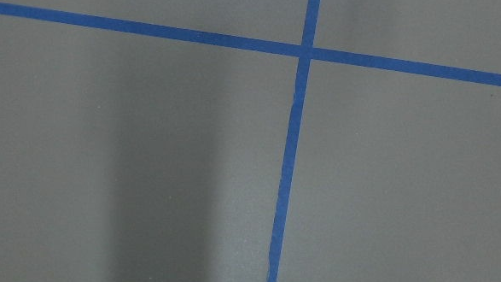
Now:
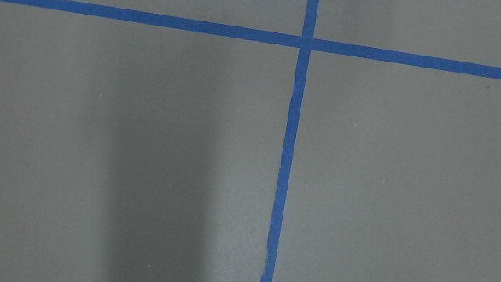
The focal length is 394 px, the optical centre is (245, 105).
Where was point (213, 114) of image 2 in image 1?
[213, 126]
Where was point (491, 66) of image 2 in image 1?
[495, 73]
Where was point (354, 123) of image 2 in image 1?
[356, 133]
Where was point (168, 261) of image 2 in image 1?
[169, 274]
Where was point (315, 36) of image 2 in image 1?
[315, 45]
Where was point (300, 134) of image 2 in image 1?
[300, 145]
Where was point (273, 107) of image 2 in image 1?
[273, 117]
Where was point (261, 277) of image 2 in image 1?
out of view
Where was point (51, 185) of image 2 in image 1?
[50, 198]
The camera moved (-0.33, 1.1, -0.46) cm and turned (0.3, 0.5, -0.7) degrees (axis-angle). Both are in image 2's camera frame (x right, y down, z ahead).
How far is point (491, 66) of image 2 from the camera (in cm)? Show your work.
Same point in image 1: (495, 73)
Lens distortion: small
With the camera's turn undone = (495, 73) rotated by (-0.3, -0.5, 0.7) degrees = (490, 78)
Parallax in y = 78 - 66 = 12 px
Pixels from centre = 78 - 105 = -27 px
Depth = (focal length * move down - pixels from centre * move ahead) / parallax = (394 * 1.1 - (-27) * (-0.46)) / 12 = (433.4 - 12.42) / 12 = 420.98 / 12 = 35.1 cm
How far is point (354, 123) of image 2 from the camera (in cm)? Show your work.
Same point in image 1: (356, 133)
Lens distortion: small
With the camera's turn undone = (356, 133) rotated by (-0.3, -0.5, 0.7) degrees = (352, 136)
Parallax in y = 136 - 123 = 13 px
Pixels from centre = 136 - 105 = 31 px
Depth = (focal length * move down - pixels from centre * move ahead) / parallax = (394 * 1.1 - 31 * (-0.46)) / 13 = (433.4 - (-14.26)) / 13 = 447.66 / 13 = 34.4 cm
